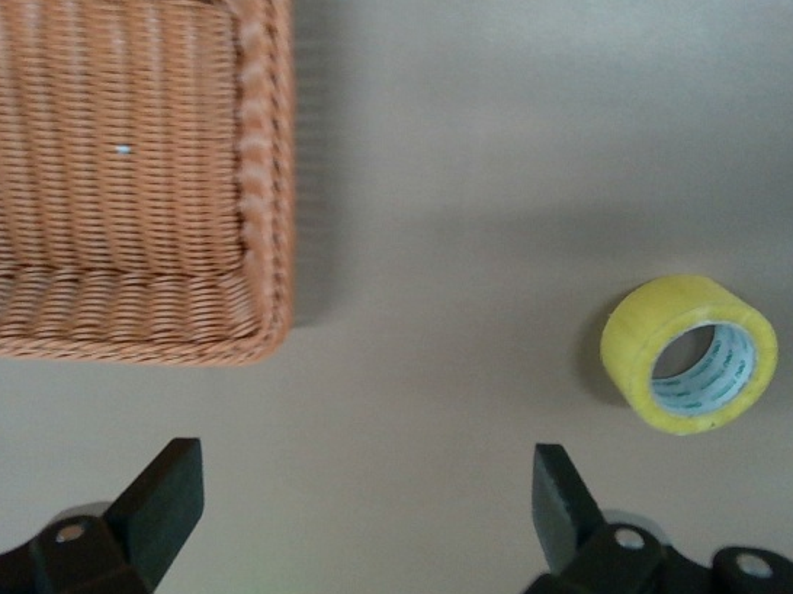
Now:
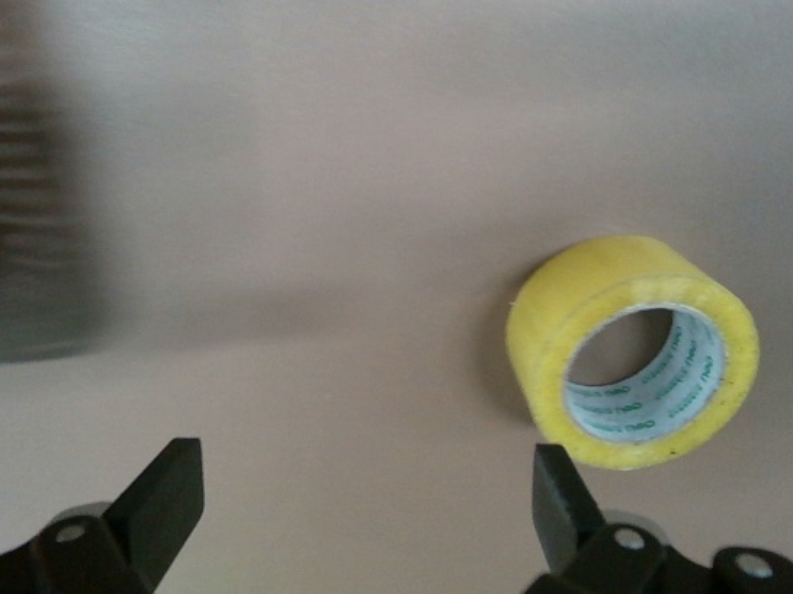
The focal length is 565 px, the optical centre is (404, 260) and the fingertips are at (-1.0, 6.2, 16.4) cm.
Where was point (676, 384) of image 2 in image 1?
[716, 378]
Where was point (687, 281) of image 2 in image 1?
[736, 307]
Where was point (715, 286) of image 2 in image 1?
[752, 311]
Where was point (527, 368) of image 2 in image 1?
[627, 359]
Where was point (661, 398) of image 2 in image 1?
[705, 388]
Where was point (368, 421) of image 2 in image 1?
[499, 396]
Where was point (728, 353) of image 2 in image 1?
[757, 358]
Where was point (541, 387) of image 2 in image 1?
[637, 372]
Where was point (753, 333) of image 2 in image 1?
[775, 346]
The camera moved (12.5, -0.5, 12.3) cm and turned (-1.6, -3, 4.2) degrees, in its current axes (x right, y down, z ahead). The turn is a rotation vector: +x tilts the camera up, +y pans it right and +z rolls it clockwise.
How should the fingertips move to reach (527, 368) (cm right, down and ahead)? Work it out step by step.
Match in image 1: (627, 359)
Lens distortion: small
With the camera's turn undone = (627, 359) rotated by (1.6, 3, -4.2) degrees = (667, 327)
Disparity in x = 667 - 527 = 140 px
Pixels from centre = 667 - 404 = 263 px
Depth = (focal length × move right - pixels from centre × move ahead) / disparity = (565 × 12.5 - 263 × 12.3) / 140 = (7062.5 - 3234.9) / 140 = 3827.6 / 140 = 27.3 cm
Right of the camera = (x - centre x) × depth / focal length = (527 - 404) × 27.3 / 565 = 5.9 cm
Down from the camera = (y - centre y) × depth / focal length = (368 - 260) × 27.3 / 565 = 5.2 cm
From the fingertips = (right, down, depth) - fingertips = (5.9, 5.2, 27.3) - (-1.0, 6.2, 16.4) = (6.9, -1.0, 10.9) cm
Is that point where the fingertips would close? no
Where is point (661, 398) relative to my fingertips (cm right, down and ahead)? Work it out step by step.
Match in image 1: (705, 388)
Lens distortion: small
With the camera's turn undone = (705, 388) rotated by (1.6, 3, -4.2) degrees = (751, 351)
Disparity in x = 751 - 661 = 90 px
Pixels from centre = 751 - 404 = 347 px
Depth = (focal length × move right - pixels from centre × move ahead) / disparity = (565 × 12.5 - 347 × 12.3) / 90 = (7062.5 - 4268.1) / 90 = 2794.4 / 90 = 31.0 cm
Right of the camera ≈ 14.3 cm
Down from the camera ≈ 7.7 cm
From the fingertips = (right, down, depth) - fingertips = (14.3, 7.7, 31.0) - (-1.0, 6.2, 16.4) = (15.3, 1.5, 14.6) cm
Is that point where the fingertips would close? no
